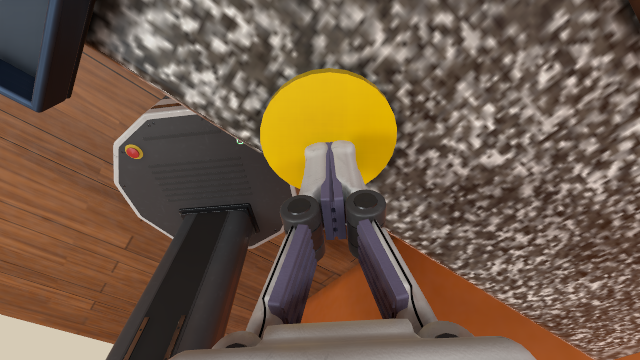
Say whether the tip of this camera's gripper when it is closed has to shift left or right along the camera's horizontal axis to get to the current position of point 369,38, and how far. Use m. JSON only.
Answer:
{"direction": "right", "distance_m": 0.020}

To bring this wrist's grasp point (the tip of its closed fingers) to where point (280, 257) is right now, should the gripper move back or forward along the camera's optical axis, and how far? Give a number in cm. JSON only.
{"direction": "back", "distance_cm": 5.0}

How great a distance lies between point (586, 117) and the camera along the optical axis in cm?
16.9

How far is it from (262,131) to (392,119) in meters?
0.08

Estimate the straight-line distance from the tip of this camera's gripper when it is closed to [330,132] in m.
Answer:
0.04

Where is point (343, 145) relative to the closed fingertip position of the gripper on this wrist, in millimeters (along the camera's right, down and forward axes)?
(5, -15, -3)

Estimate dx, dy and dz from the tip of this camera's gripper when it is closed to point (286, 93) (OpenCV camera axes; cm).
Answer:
(-2.4, -4.6, 1.7)

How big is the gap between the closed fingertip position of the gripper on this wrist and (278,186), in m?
0.73

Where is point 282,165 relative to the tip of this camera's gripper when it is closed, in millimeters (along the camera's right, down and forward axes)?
(-31, -8, 46)

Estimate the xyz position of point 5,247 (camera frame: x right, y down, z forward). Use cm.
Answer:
(-162.0, 34.8, 142.8)

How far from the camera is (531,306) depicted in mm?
302

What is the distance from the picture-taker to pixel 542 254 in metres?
0.25

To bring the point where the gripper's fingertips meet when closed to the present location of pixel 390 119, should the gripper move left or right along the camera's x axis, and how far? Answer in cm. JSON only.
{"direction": "right", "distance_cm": 3.5}

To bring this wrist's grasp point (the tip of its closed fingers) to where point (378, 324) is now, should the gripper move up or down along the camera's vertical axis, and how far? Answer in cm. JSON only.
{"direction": "down", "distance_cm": 3.2}

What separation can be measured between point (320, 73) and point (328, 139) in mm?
40

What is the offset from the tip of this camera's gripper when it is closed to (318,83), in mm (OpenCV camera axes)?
(-7, -51, 13)

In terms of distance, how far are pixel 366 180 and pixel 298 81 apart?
8.0cm

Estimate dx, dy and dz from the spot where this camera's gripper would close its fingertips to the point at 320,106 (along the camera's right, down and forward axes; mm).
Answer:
(-6, -40, 21)

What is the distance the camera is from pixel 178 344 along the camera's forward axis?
22.32 inches

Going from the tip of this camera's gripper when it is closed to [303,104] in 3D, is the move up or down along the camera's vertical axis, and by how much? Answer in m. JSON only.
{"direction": "up", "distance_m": 0.041}
